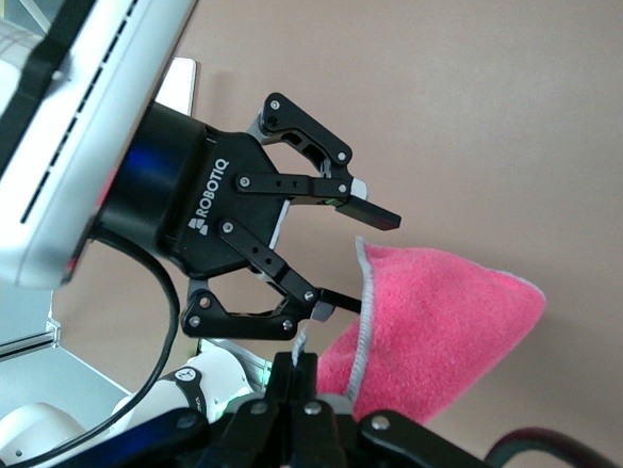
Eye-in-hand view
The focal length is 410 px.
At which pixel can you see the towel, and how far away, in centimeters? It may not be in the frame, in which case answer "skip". x=440, y=327, 20 cm
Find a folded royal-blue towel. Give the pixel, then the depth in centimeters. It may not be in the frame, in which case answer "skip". skip
